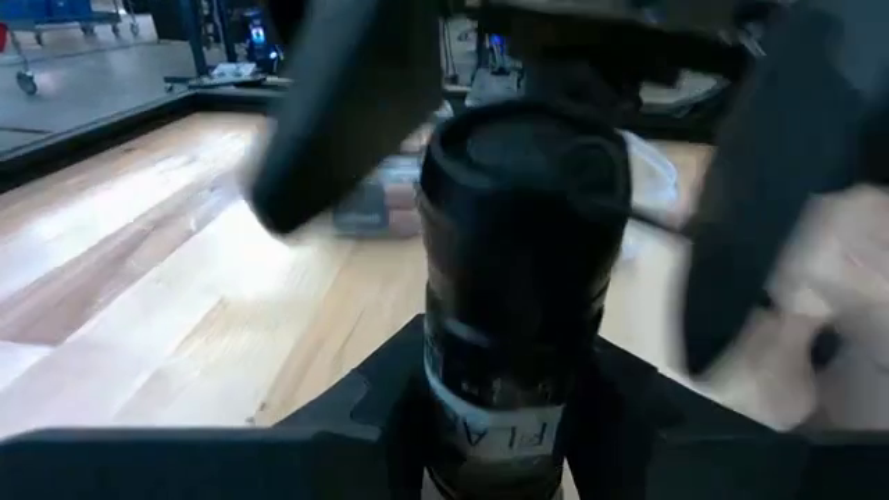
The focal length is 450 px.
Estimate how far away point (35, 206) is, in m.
0.275
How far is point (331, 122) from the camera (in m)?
0.069
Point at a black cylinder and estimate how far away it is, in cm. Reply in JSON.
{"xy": [525, 159], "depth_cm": 5.7}
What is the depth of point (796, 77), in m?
0.058
